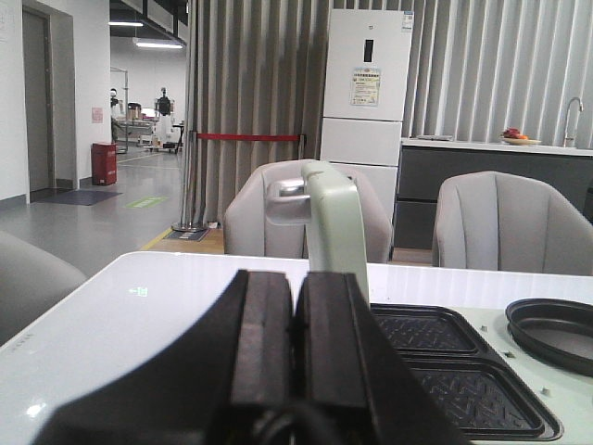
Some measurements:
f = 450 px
[request] Seen from the camera, which is farther off, the black sandwich plates located at (463,372) or the round black pan located at (553,330)?
[reply] round black pan
[request] Check which of the spot at pixel (365,53) and the spot at pixel (175,258) is farther from the camera.
[reply] spot at pixel (365,53)
[request] Is distance camera to the spot at pixel (256,201) smaller than 90 inches? Write 1 for yes and 0 for no.
[reply] 1
